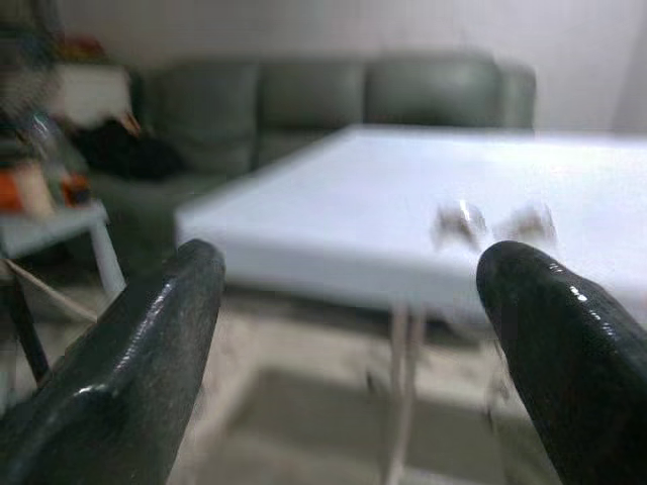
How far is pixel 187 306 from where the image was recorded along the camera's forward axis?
75 mm

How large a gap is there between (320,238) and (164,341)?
26.6cm

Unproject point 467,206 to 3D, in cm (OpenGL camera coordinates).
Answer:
(14.2, 3.0, -40.1)

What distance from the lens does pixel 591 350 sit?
0.064 m

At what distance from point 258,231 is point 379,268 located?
107mm

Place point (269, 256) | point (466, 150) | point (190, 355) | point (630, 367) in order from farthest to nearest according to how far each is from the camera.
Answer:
point (466, 150)
point (269, 256)
point (190, 355)
point (630, 367)

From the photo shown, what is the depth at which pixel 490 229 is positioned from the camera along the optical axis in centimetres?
34.8

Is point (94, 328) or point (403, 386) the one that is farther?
point (403, 386)

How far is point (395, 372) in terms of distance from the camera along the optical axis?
2.550 feet

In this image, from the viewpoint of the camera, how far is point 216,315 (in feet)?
0.326

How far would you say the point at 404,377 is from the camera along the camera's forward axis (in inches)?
30.41

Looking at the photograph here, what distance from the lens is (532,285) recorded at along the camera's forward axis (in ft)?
0.262

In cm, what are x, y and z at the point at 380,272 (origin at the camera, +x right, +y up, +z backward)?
(4.4, -2.6, -30.9)

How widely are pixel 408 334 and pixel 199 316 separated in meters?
0.721

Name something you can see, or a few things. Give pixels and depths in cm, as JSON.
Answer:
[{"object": "keys", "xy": [461, 223], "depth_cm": 35.2}]

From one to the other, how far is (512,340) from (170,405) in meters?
0.068

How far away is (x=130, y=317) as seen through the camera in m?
0.064

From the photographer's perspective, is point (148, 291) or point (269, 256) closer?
point (148, 291)
